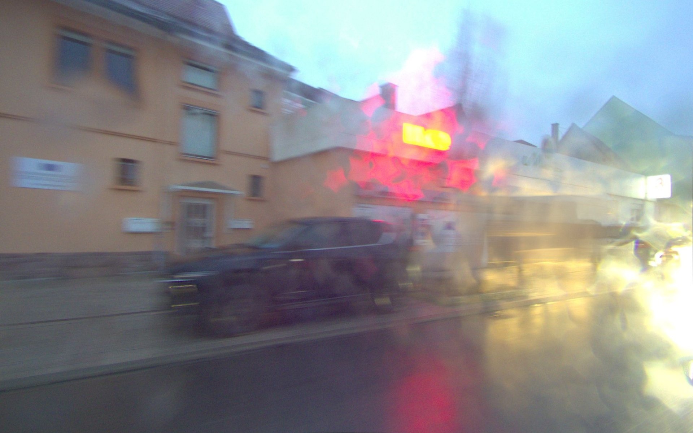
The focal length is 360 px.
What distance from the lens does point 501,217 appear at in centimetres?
1600

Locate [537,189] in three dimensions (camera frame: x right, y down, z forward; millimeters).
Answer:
(7545, -1123, 14257)

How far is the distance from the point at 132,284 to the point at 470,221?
11562mm

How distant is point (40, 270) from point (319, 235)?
788 cm

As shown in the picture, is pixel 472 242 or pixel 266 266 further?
pixel 472 242

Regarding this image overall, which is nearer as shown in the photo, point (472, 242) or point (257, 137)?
point (257, 137)

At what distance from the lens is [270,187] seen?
13171 millimetres

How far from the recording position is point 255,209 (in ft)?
42.0

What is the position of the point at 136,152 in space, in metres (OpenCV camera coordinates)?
(-6.16, -1.86, 10.32)

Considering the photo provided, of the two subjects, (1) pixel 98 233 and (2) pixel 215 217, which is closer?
(1) pixel 98 233

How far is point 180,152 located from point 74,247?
3770 mm

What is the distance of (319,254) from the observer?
5.52 meters

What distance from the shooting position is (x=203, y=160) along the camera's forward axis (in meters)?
11.6

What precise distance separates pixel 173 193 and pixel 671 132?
3949 centimetres

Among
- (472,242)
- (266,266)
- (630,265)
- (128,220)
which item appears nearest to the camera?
(266,266)

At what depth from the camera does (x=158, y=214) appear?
1064cm

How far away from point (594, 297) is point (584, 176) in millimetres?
8900

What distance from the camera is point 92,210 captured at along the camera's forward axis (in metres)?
9.64

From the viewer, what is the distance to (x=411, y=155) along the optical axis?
11.8m

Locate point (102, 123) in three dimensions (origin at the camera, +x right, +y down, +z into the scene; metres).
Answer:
(-6.79, -2.53, 9.78)

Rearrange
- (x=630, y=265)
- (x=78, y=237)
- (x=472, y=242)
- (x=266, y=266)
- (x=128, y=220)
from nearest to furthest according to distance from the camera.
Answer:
(x=266, y=266), (x=78, y=237), (x=128, y=220), (x=630, y=265), (x=472, y=242)

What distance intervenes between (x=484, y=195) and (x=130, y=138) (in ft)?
40.2

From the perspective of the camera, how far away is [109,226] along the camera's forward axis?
9.92m
